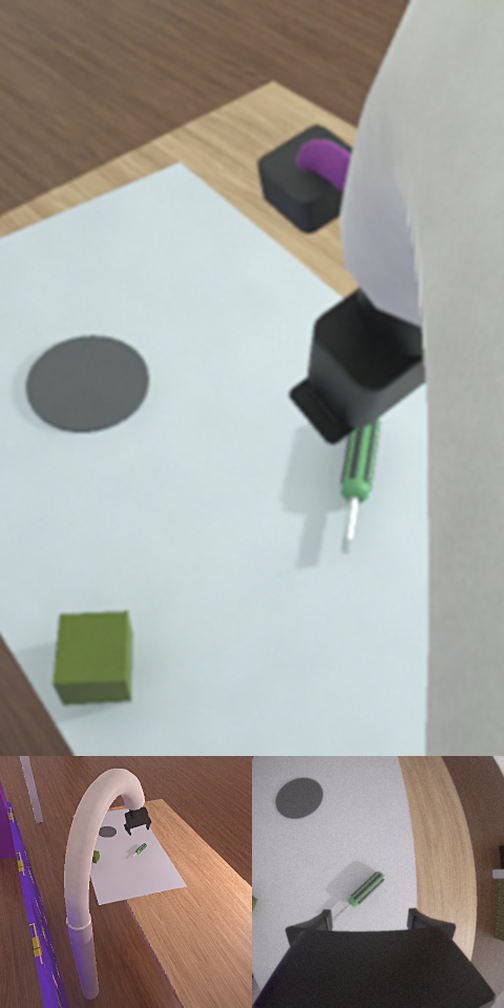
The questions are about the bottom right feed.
- depth of the screwdriver @ (363, 892)
- About 24.1 cm from the camera.
- the depth at the coaster @ (299, 798)?
- Around 21.4 cm.
- From this vantage point, how far off is pixel (463, 792)?
- Its depth is about 131.7 cm.
- Pick the farther one: pixel (455, 870) or pixel (353, 845).
- pixel (455, 870)
- Report the depth value at pixel (443, 864).
- Roughly 32.8 cm from the viewpoint.
- Please tell me the depth of pixel (262, 894) as seen from the camera.
- About 20.2 cm from the camera.
